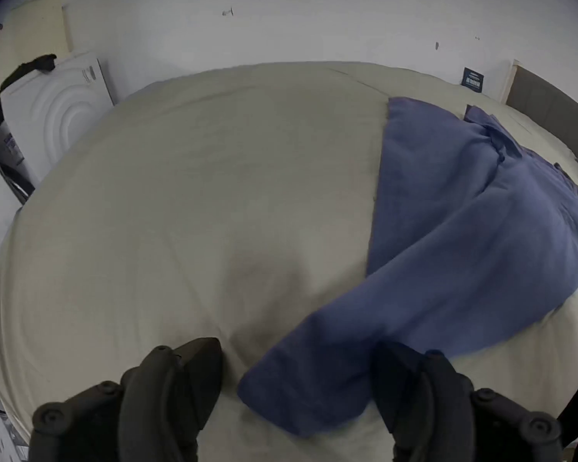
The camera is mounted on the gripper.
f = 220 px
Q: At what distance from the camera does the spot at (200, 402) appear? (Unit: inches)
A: 2.8 in
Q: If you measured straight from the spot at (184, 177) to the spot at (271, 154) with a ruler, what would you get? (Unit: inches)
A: 3.5 in
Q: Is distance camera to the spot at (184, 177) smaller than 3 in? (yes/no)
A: no
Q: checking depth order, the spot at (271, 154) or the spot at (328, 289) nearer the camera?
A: the spot at (328, 289)
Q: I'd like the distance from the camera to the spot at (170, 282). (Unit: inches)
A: 5.0 in
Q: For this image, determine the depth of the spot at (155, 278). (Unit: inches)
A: 5.0 in
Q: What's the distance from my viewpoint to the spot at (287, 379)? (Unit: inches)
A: 3.6 in
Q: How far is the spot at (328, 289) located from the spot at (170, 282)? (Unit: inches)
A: 3.9 in
